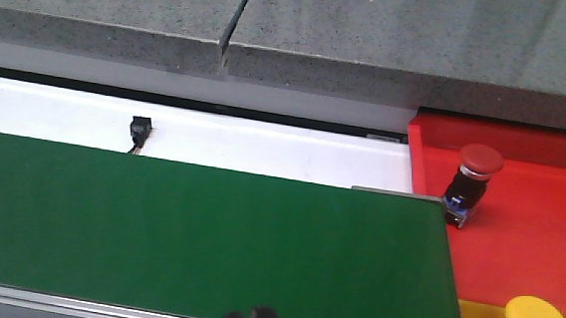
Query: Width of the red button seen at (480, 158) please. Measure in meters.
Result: 0.036 meters
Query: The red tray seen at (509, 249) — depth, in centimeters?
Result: 46.8 centimeters
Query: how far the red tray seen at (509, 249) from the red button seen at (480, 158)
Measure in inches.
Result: 3.9 inches
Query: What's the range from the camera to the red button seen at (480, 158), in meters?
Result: 0.437 meters
